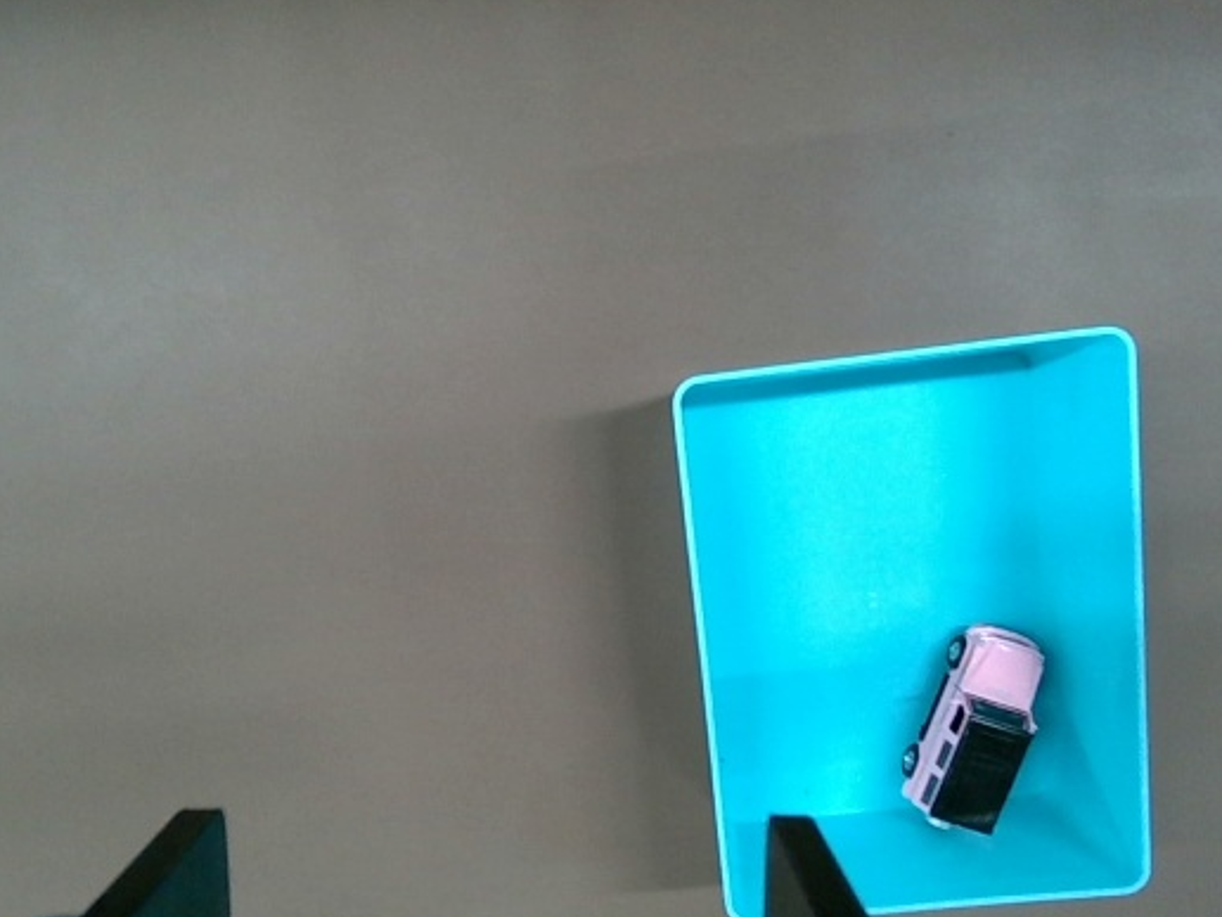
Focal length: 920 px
Operator: Looking from the teal bin located at (x=896, y=498) in the image, is the toy up or down?
Robot: down
Operator: In which direction, left or right, would the toy need to slide to be horizontally centred in this wrist-camera image?
Robot: left
Operator: Does the teal bin located at (x=896, y=498) have to shift right or left so it's in the horizontal middle of the photo?
Robot: left
